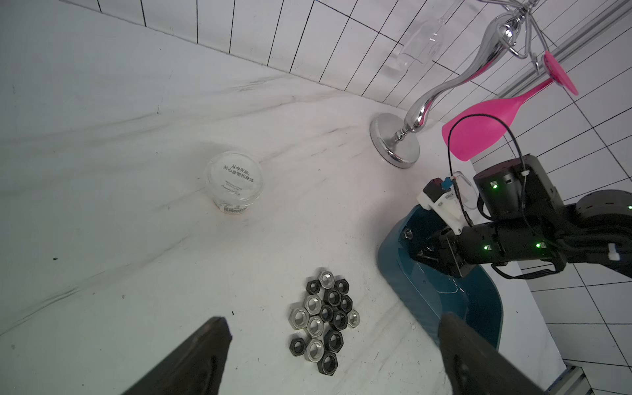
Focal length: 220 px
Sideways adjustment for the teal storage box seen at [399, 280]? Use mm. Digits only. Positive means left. -116
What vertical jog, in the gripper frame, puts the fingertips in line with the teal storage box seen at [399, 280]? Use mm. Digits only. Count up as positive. -181
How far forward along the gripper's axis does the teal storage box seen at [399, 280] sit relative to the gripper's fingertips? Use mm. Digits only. 198
